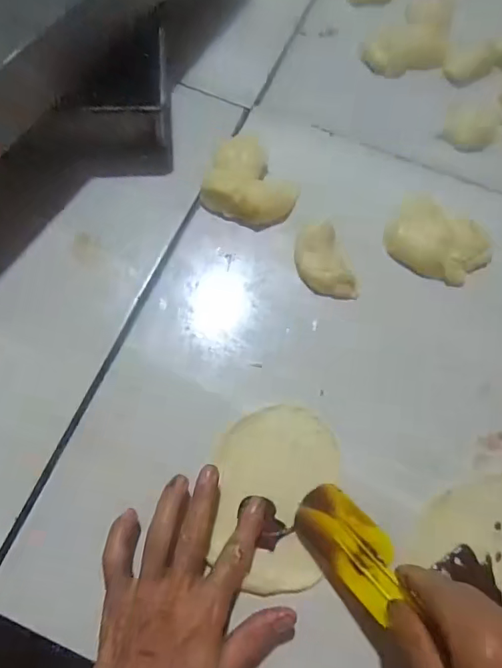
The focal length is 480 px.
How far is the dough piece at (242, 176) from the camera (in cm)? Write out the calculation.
Endpoints: (210, 164), (295, 204)
Physical span ≈ 8.7 cm
Span in pixels = √((295 - 210)² + (204 - 164)²) = 94 px
Distance from the camera = focal length × physical span / span in pixels = 480 × 8.7 / 94 = 44.4 cm
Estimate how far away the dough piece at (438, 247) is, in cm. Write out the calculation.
Endpoints: (391, 218), (485, 267)
Physical span ≈ 9.6 cm
Span in pixels = √((485 - 391)² + (267 - 218)²) = 106 px
Distance from the camera = focal length × physical span / span in pixels = 480 × 9.6 / 106 = 43.5 cm
